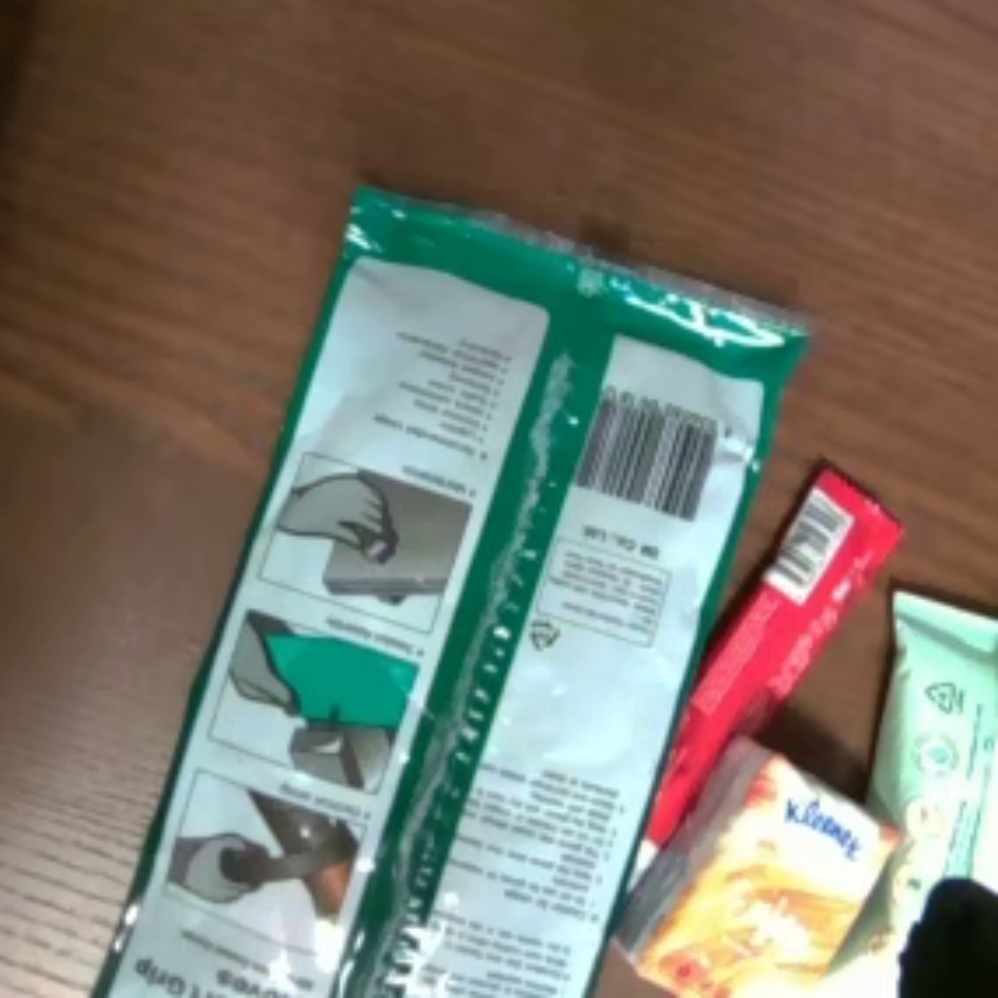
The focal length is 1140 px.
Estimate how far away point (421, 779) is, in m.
0.320
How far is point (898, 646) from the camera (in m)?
0.343
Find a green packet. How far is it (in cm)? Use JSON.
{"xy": [527, 432], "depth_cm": 32.6}
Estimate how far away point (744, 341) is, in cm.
33.3
